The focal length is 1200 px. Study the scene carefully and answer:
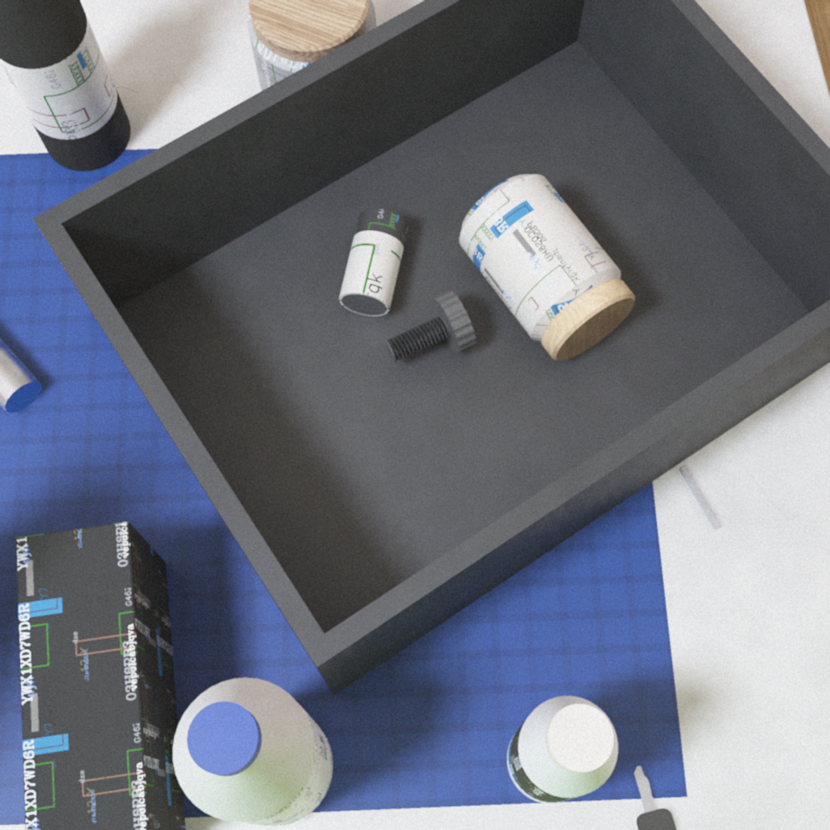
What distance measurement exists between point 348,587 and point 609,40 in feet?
1.333

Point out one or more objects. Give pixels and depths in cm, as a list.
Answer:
- battery (373, 262): 75.7 cm
- bolt (436, 329): 74.8 cm

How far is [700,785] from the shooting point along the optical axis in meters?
0.683

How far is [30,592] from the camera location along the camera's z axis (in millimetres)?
624

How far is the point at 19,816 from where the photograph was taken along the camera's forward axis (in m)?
0.680

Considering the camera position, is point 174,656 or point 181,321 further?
point 181,321

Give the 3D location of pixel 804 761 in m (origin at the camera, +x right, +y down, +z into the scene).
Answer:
(0.223, 0.199, 0.688)

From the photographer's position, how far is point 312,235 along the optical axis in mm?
801

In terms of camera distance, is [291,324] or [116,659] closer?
[116,659]

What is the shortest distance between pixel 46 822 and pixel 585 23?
0.606 m

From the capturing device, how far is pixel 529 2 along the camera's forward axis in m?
0.770

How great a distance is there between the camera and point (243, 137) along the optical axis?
708 millimetres

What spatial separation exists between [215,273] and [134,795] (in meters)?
0.346

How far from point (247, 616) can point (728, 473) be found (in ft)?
1.011

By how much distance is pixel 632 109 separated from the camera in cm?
83.2

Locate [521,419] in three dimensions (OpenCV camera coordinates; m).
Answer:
(0.067, 0.003, 0.755)

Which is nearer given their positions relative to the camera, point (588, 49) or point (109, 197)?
point (109, 197)

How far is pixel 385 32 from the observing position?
0.715m
